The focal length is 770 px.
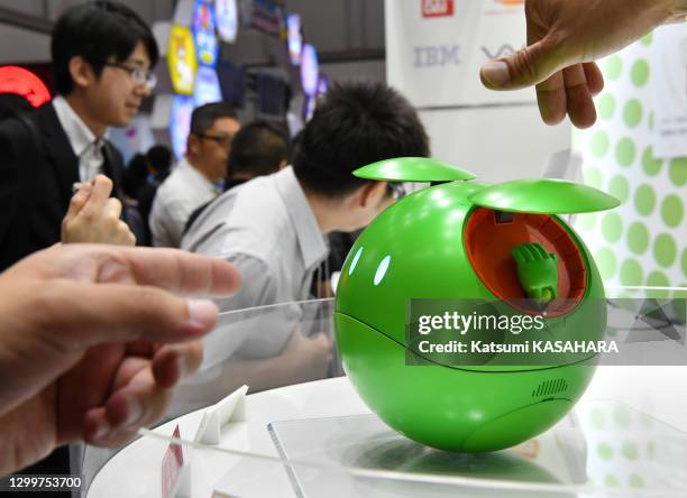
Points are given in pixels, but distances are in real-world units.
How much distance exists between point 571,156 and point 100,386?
193 cm

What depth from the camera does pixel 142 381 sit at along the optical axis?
0.49 m

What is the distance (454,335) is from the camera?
0.64 m

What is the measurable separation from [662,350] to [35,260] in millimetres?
839

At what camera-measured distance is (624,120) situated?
2754 mm

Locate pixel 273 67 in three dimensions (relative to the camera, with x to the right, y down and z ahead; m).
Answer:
(-0.75, -1.94, 8.20)

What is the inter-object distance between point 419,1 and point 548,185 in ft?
8.06

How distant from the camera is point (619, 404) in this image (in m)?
0.84

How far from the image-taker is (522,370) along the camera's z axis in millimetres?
635

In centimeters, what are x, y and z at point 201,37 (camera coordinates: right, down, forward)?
(-101, -151, 547)

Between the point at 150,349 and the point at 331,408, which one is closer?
the point at 150,349

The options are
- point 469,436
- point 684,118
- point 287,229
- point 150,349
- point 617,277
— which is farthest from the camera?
point 617,277

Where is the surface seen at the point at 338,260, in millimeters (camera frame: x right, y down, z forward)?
(-15, 35, 2309)

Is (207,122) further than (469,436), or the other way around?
(207,122)

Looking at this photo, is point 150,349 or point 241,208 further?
point 241,208

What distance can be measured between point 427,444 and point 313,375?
36cm

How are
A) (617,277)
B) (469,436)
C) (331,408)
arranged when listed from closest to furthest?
(469,436) → (331,408) → (617,277)

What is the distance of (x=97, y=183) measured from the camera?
120 cm

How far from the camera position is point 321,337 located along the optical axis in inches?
43.2

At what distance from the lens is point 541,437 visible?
0.75 m

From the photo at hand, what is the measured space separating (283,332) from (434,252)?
0.45 metres

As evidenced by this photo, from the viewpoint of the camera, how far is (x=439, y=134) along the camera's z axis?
3.01 m

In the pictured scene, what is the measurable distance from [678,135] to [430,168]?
1938 millimetres
